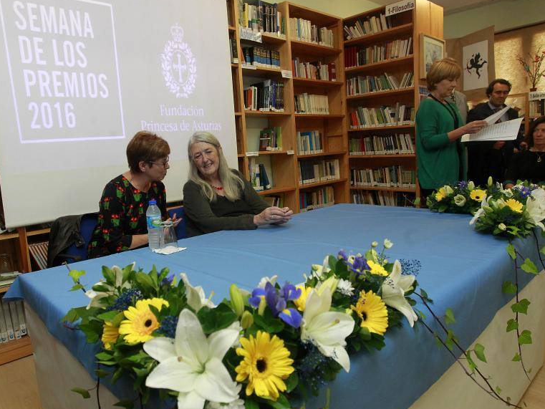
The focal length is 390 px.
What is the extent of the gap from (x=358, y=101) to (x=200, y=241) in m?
3.87

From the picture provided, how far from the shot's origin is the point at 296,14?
14.1ft

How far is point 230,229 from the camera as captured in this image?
1.99 metres

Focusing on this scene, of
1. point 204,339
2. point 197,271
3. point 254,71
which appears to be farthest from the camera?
point 254,71

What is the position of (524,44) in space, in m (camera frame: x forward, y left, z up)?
(5.55, -3.55, 2.26)

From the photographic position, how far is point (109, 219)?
2.08 metres

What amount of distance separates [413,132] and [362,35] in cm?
128

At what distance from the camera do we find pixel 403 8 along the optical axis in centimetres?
411

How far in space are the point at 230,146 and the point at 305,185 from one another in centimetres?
113

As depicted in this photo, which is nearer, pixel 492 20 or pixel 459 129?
pixel 459 129

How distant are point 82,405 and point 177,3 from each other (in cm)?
304

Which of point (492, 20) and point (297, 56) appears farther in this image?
point (492, 20)

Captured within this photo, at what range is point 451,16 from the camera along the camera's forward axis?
617 cm

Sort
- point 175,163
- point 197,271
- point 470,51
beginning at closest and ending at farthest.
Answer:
1. point 197,271
2. point 175,163
3. point 470,51

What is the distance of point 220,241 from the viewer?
1711mm

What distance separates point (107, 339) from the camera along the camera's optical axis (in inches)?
28.7

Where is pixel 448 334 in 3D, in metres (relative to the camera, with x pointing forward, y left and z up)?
(0.94, -0.42, -0.31)

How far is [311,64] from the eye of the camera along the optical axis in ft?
15.2

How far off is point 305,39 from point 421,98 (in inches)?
55.5

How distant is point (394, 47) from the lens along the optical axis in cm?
439

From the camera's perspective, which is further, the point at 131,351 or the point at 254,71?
the point at 254,71

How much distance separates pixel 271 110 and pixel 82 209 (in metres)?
2.03

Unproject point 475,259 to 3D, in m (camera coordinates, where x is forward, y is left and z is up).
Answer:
(1.24, -0.64, -0.17)
